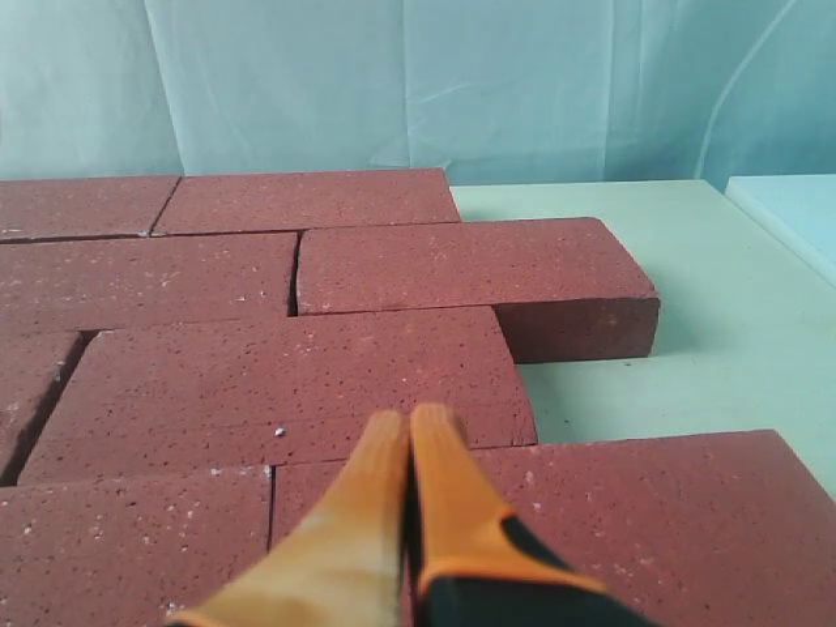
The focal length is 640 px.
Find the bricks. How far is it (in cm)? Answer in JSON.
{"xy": [288, 372], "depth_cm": 35.0}
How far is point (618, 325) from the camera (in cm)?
42.6
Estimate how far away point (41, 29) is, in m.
0.627
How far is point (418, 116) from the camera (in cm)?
68.2
